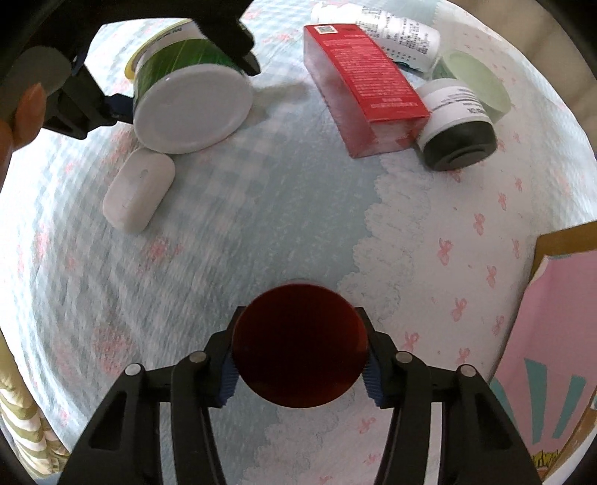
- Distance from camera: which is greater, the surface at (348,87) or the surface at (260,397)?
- the surface at (260,397)
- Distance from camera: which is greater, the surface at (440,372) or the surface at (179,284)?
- the surface at (179,284)
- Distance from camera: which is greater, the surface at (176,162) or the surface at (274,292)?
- the surface at (176,162)
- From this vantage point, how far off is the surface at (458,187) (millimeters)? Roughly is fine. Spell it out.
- one hundred twenty-two millimetres
